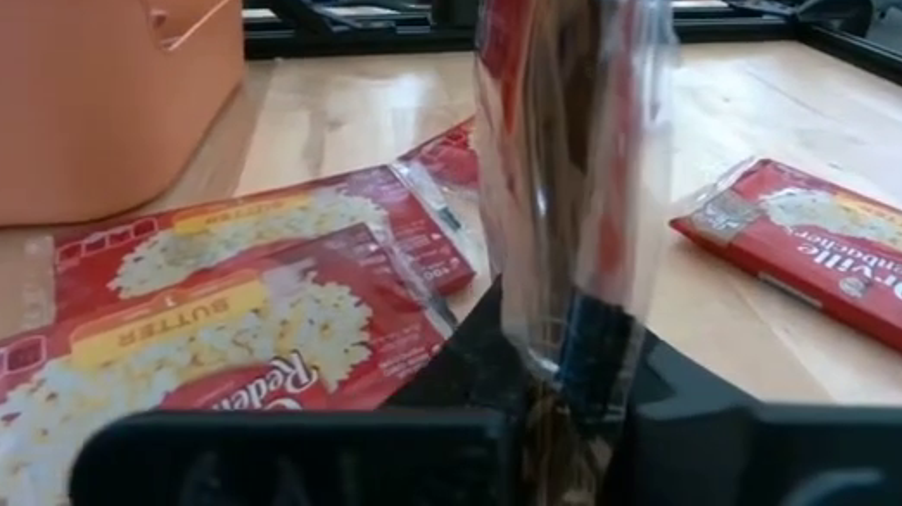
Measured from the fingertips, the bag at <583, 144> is 5 cm away.
